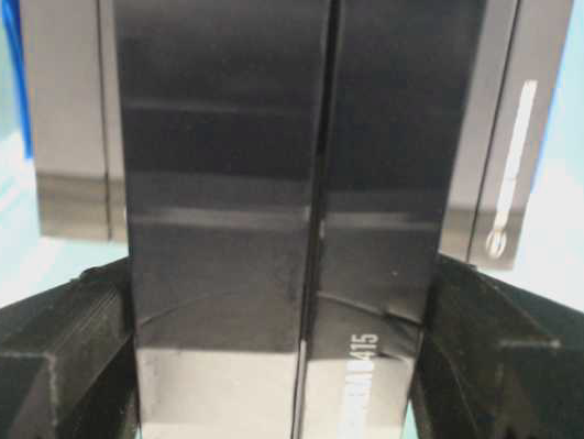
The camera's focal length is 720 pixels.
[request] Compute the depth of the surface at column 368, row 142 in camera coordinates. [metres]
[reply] 0.107 metres
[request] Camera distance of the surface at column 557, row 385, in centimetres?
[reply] 8.3 centimetres
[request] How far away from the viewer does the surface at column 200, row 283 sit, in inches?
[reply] 4.6 inches
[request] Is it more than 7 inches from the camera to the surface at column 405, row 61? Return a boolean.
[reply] false
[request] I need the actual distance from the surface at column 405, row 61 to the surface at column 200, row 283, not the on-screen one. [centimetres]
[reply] 4.8 centimetres
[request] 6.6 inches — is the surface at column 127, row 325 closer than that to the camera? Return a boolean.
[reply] true
